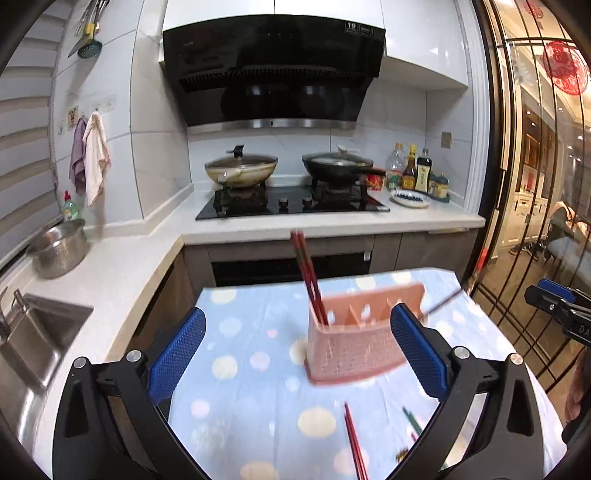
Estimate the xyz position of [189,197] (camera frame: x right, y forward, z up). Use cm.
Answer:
(-54.1, 105.6, 21.5)

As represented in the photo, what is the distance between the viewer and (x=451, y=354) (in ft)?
0.203

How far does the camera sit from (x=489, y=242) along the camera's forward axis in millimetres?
837

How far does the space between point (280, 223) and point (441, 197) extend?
0.899 meters

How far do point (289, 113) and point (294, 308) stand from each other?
0.938 metres

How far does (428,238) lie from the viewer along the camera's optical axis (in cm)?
82.9

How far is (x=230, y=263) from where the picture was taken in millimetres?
768

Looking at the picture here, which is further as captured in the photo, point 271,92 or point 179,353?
point 271,92

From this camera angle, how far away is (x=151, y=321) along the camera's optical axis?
43.3 centimetres

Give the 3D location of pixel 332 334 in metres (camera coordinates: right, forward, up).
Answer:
(0.042, 0.248, -0.110)

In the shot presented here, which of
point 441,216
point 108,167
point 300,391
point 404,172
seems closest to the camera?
point 300,391

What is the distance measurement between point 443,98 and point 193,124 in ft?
4.616

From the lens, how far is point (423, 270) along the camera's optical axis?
1.896 feet

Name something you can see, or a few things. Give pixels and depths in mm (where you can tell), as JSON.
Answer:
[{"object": "counter", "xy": [332, 223], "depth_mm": 744}, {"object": "dark-handled spoon", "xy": [441, 303], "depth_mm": 463}, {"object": "steel pot", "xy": [59, 247]}, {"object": "pink slotted utensil holder", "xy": [357, 334], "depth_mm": 252}, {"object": "blue dotted tablecloth", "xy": [251, 355], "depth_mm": 359}]

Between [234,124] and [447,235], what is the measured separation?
1139 millimetres

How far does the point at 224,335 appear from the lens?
397 millimetres

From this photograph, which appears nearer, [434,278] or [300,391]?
[300,391]

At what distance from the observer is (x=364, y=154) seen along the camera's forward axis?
4.005 ft
